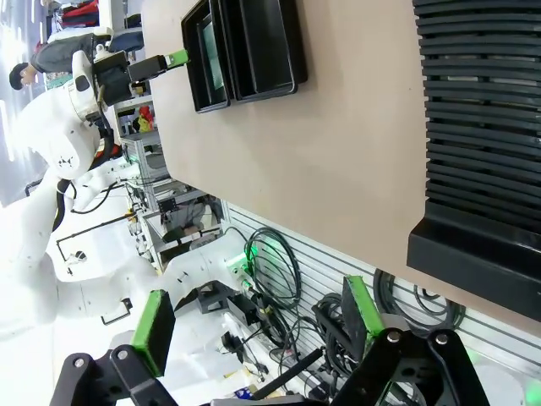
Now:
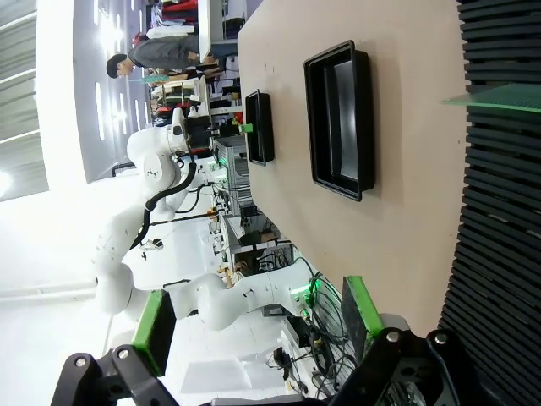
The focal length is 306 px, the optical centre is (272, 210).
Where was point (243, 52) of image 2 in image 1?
[146, 19]
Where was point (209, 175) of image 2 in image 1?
[120, 173]
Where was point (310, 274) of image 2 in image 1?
[244, 241]
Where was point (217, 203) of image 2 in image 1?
[133, 203]
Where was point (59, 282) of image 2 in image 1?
out of view
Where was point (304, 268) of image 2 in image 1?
[236, 236]
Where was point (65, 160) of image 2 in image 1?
out of view
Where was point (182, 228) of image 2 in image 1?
[101, 236]
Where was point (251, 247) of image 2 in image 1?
[176, 242]
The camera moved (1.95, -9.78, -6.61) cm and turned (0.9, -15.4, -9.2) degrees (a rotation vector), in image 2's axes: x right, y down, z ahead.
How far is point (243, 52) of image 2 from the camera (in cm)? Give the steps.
Same point in image 1: (146, 19)
Lens distortion: too large to triangulate
Depth ~ 88.0 cm
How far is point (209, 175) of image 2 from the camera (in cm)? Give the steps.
Same point in image 1: (120, 173)
Lens distortion: too large to triangulate
Depth ~ 275.9 cm
